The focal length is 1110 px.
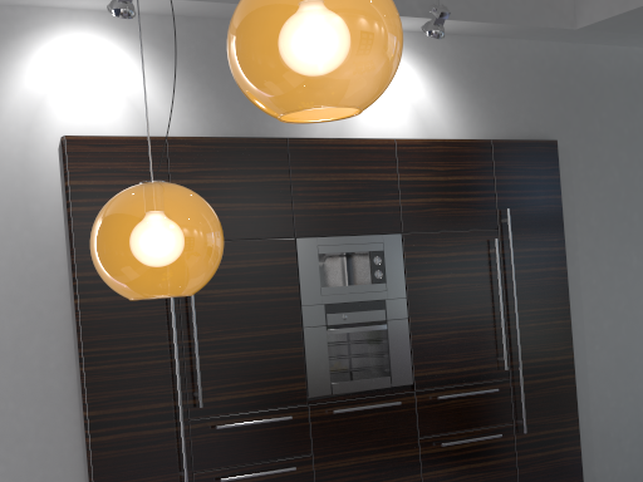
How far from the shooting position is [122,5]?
221 inches

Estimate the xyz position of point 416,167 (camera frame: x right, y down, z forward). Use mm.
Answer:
(598, -463, 7223)

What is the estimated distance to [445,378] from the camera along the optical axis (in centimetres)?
720

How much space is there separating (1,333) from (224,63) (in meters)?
2.07

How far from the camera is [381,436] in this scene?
22.6 feet

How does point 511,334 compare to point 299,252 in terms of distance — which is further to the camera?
point 511,334

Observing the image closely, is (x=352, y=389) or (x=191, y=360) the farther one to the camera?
(x=352, y=389)

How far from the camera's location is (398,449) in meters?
6.94

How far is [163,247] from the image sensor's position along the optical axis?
2800 mm

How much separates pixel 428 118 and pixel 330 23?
17.4 feet

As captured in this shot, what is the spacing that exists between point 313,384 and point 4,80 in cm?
249

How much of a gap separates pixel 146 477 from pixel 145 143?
6.07 feet

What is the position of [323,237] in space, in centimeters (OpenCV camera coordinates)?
(1, -2, 678)

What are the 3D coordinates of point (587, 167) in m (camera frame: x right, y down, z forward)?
(1.88, -0.51, 8.15)

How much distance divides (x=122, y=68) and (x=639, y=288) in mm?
4231

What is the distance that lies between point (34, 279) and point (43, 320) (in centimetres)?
23

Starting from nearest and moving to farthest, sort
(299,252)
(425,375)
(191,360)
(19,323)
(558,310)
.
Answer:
(19,323)
(191,360)
(299,252)
(425,375)
(558,310)

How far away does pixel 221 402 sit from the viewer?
6.29 m

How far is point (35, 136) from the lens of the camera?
5905mm

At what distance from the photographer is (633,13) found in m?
7.47

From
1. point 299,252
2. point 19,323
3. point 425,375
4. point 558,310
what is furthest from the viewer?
point 558,310

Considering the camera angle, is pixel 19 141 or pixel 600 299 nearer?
pixel 19 141

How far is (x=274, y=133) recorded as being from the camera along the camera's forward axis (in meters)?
6.73
